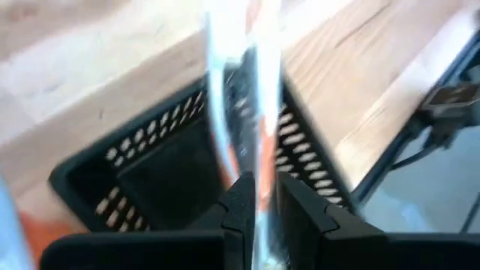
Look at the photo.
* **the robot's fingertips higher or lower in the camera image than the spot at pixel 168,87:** lower
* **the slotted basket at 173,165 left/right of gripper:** left
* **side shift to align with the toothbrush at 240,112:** left: 1.1 cm
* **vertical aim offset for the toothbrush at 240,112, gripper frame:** up: 2.6 cm
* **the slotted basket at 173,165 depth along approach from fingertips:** 4.2 cm
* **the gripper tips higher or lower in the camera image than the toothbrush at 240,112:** lower
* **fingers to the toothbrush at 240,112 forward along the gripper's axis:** 1.8 cm
